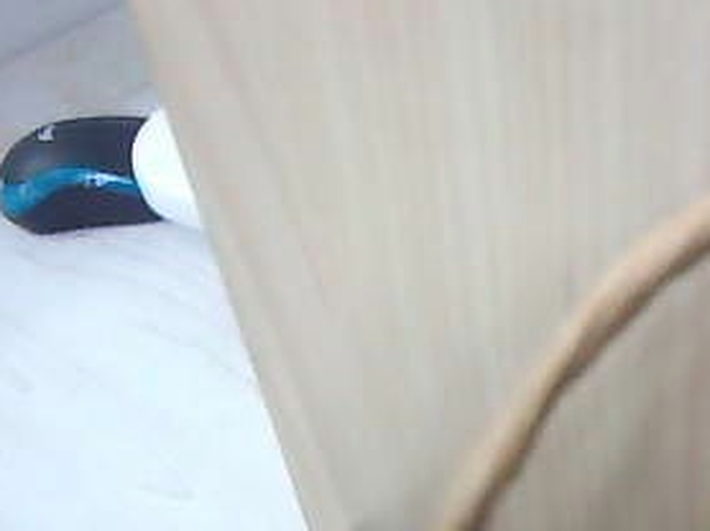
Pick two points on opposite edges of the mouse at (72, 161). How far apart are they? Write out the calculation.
True size ≈ 4.8 cm
Endpoints: (68, 121), (80, 228)
Size in the image = √((80 - 68)² + (228 - 121)²) = 108 px
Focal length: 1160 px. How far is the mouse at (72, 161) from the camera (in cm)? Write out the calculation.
Distance = focal length × true size / size in the image = 1160 × 4.8 / 108 = 51.6 cm
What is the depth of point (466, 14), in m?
0.095
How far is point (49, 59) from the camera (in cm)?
65.8
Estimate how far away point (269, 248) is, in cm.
13.7
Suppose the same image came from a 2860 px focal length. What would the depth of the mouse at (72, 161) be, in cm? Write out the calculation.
Distance = focal length × true size / size in the image = 2860 × 4.8 / 108 = 127.1 cm
